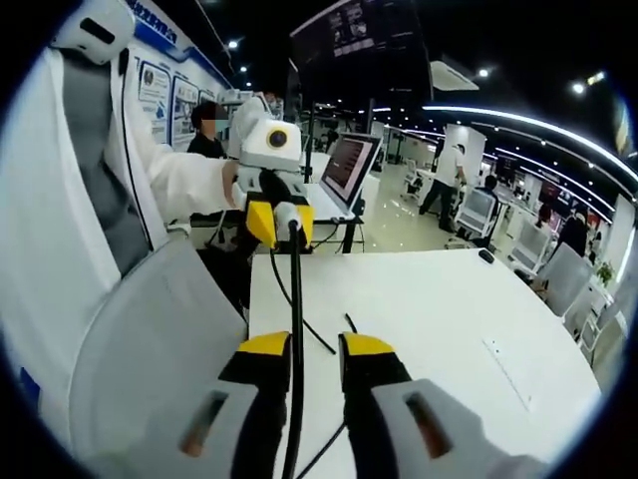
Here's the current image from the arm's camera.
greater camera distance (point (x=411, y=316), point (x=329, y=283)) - point (x=329, y=283)
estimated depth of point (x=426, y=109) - 444 cm
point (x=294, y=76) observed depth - 104 cm
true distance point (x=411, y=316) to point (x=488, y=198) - 251 cm
